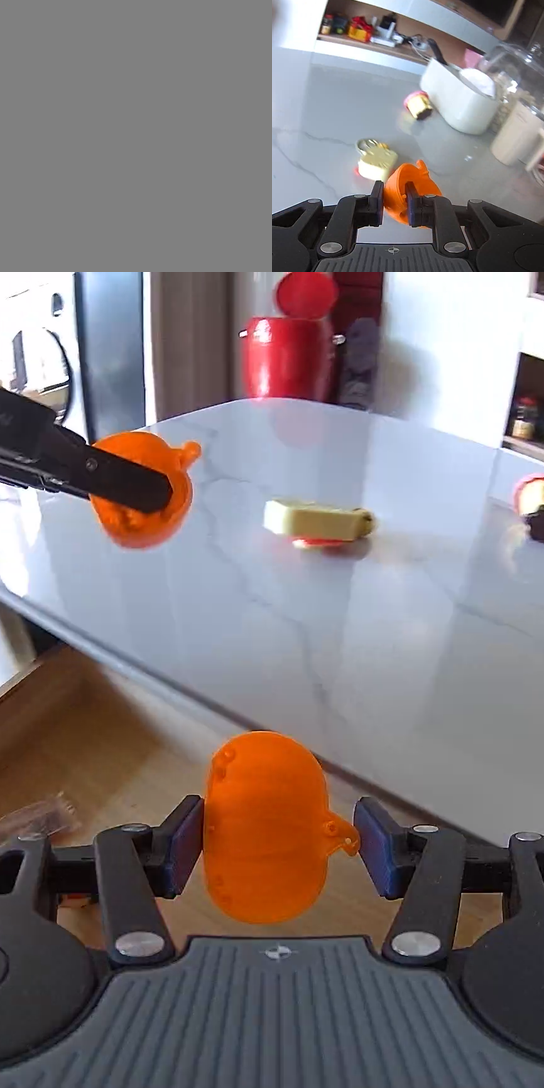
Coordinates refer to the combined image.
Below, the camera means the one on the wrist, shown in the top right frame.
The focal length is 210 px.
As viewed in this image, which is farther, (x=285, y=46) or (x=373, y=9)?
(x=373, y=9)

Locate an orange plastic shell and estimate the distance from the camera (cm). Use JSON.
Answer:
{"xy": [395, 191], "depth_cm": 12.4}

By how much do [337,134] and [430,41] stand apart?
12.73 inches

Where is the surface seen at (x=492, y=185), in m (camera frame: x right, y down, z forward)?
(0.152, 0.087, 0.346)

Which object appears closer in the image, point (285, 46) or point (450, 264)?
point (450, 264)

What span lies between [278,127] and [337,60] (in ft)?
1.118

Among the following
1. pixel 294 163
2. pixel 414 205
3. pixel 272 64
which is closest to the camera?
pixel 414 205

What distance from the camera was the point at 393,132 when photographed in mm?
352

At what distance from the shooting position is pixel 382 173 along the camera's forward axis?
0.236 metres

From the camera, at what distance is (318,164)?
232mm

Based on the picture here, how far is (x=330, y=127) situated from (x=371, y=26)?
4.665 ft

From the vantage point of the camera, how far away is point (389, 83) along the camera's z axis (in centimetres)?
52.7

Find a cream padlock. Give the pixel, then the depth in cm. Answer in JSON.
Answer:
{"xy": [376, 160], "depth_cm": 24.2}

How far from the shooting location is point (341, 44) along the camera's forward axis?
1296 millimetres

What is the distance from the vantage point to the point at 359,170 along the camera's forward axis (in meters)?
0.244

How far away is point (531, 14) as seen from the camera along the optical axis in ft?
5.760

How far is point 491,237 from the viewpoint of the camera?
65 millimetres

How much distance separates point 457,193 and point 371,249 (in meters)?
0.251

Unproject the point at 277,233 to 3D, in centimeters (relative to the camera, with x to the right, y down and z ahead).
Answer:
(-4.6, 3.5, 5.9)
